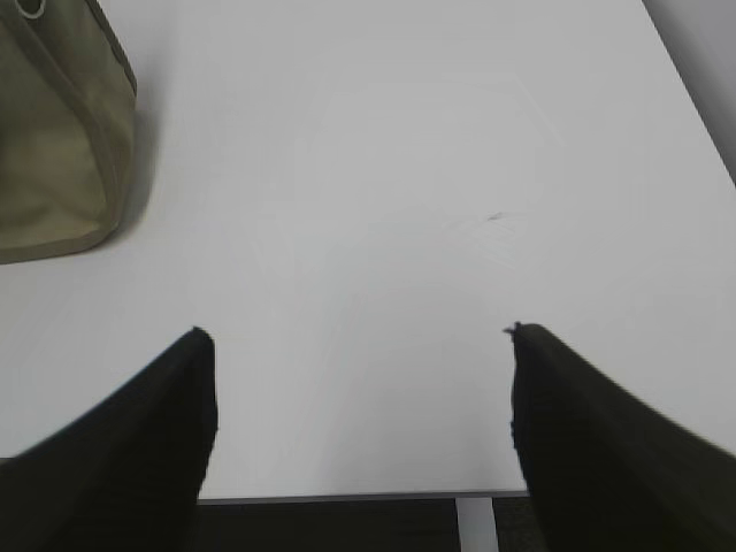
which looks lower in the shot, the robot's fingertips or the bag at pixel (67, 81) The robot's fingertips
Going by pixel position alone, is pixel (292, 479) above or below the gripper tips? Below
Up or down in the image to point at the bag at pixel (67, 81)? Up
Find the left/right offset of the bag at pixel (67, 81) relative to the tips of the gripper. Left 0.165 m
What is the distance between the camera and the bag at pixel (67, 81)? 0.324 m
